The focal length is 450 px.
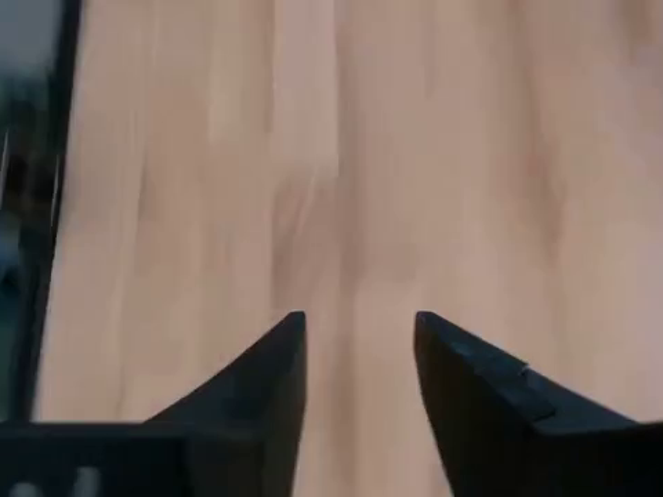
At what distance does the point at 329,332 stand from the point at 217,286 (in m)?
0.08

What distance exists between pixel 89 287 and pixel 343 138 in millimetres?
198

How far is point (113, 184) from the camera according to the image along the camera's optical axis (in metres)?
0.31

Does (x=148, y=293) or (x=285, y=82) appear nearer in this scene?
(x=148, y=293)

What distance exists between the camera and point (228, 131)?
1.045ft

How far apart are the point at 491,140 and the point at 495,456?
0.911 ft

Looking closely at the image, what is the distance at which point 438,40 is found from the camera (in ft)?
1.09

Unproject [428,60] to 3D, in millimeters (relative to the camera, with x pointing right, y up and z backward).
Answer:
(71, 137, -328)

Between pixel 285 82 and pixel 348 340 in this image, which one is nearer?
pixel 348 340

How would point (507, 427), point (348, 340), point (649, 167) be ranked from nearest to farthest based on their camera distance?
point (507, 427)
point (348, 340)
point (649, 167)

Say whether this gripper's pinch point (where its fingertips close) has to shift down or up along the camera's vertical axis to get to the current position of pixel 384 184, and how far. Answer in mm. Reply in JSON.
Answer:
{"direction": "up", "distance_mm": 63}

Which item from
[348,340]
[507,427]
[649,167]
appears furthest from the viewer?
[649,167]

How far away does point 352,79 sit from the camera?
0.33 meters

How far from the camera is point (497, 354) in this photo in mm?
83

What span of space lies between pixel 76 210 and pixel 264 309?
15.0 centimetres

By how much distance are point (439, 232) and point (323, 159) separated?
0.304 ft

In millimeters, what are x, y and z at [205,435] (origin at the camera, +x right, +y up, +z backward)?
(-11, -17, -40)

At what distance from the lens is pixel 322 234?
29.7 cm

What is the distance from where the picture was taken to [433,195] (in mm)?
301

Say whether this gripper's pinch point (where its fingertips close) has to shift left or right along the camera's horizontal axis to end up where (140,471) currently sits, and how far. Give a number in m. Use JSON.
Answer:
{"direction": "left", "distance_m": 0.025}

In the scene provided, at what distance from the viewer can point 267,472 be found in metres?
0.06

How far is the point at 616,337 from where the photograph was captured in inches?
10.81

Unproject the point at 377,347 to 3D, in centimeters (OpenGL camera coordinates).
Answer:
(2.8, -6.1, -27.7)

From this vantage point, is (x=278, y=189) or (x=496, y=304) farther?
(x=278, y=189)

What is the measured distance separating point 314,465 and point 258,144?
21.1 cm

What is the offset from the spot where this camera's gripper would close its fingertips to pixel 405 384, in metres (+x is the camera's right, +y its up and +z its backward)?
(0.035, -0.063, -0.162)

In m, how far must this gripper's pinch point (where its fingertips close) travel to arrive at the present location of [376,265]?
0.18
